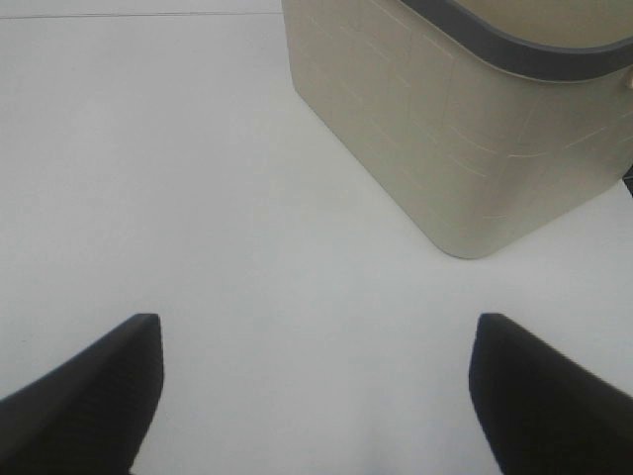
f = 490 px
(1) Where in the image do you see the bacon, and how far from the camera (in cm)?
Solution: The camera can't see the bacon from here.
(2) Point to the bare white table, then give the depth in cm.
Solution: (199, 199), 47.7 cm
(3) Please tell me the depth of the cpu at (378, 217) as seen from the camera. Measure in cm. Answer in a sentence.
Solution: I can't spot any cpu.
